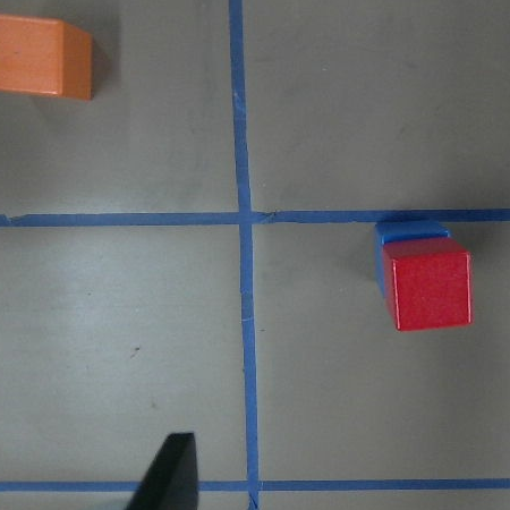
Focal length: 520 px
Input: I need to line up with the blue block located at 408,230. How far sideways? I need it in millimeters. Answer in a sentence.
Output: The side offset from the fingertips to the blue block located at 408,230 works out to 56 mm to the right.
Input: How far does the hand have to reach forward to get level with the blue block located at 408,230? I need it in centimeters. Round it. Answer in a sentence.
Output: The forward distance from the fingertips along the tool axis to the blue block located at 408,230 is 23 cm.
